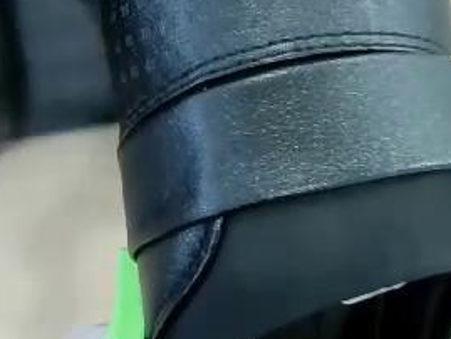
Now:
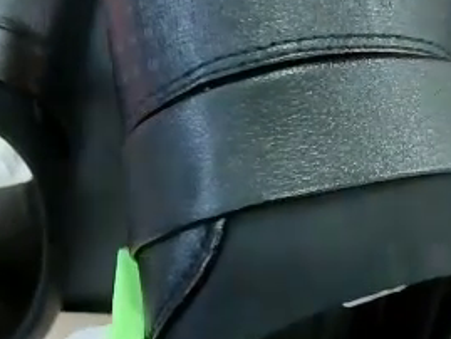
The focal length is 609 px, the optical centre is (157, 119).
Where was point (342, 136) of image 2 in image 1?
moved
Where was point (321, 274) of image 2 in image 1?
on the gripper
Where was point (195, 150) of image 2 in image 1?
moved
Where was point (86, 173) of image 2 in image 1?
out of view
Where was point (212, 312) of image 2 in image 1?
on the gripper
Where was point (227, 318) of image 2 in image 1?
on the gripper
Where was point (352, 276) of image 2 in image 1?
on the gripper
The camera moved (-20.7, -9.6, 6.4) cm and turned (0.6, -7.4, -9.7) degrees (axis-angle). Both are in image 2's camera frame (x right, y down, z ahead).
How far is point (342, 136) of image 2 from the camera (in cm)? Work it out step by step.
Match in image 1: it moved, so can't triangulate
Depth ≈ 9.2 cm
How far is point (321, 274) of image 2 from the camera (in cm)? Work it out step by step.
Match in image 1: it moves with the camera, so can't triangulate
Depth ≈ 9.0 cm
